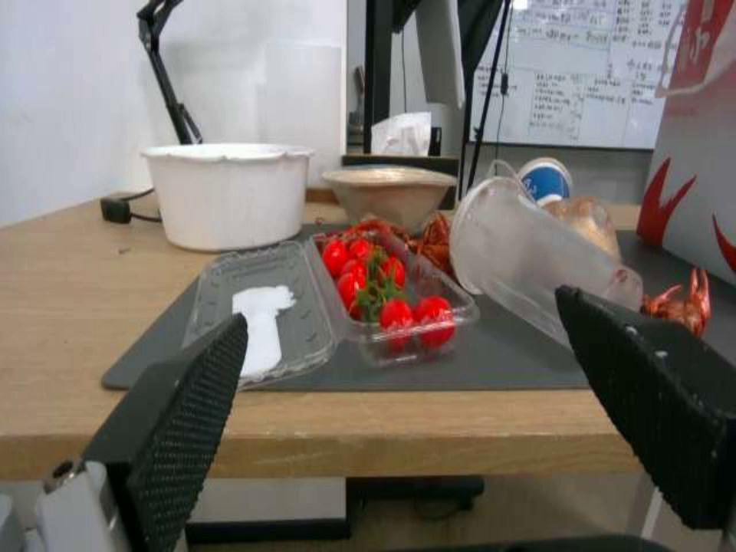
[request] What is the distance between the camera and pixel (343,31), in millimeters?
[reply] ~726 mm
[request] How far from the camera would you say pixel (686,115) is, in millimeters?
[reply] ~465 mm
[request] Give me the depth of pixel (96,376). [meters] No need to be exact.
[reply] ~0.23 m
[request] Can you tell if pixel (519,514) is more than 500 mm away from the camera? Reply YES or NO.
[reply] YES
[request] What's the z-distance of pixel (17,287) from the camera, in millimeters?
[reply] ~341 mm
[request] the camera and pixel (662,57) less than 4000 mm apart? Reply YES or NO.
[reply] YES
